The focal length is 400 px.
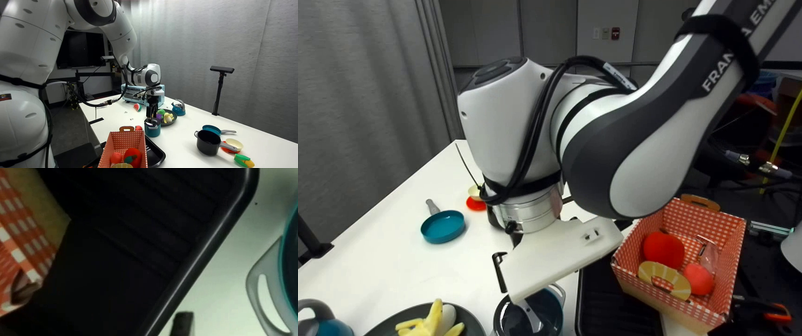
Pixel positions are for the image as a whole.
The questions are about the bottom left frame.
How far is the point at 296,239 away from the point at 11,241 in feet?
0.418

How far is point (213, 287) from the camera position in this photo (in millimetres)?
293

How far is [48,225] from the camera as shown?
0.231 m

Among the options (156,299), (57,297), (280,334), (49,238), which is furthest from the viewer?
(57,297)

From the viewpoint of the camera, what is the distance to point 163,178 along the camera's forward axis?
0.280 metres

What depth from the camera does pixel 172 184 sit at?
279 mm

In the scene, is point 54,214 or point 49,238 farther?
point 54,214

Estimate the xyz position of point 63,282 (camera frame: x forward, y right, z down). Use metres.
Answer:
(0.334, -0.067, 0.025)

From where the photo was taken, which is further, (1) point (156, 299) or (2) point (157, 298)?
(1) point (156, 299)

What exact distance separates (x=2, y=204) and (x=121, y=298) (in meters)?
0.146

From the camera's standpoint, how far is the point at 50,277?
1.105ft

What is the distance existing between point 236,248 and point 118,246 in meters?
0.089

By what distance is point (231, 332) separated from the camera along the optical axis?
299 mm

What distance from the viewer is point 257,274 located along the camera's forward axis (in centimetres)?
19.6

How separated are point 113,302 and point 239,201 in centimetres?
13.8

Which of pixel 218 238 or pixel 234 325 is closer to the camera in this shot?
pixel 218 238

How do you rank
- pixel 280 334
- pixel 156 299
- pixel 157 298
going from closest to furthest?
pixel 280 334 < pixel 157 298 < pixel 156 299

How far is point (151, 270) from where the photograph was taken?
0.304 m

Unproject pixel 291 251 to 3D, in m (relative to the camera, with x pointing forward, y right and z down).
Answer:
(0.184, 0.069, -0.001)

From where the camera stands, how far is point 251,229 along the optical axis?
0.271m

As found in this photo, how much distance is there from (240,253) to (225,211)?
4.5 cm

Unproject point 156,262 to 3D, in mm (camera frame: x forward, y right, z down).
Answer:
(301, 6, 8)

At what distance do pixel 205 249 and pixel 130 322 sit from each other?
0.103 metres
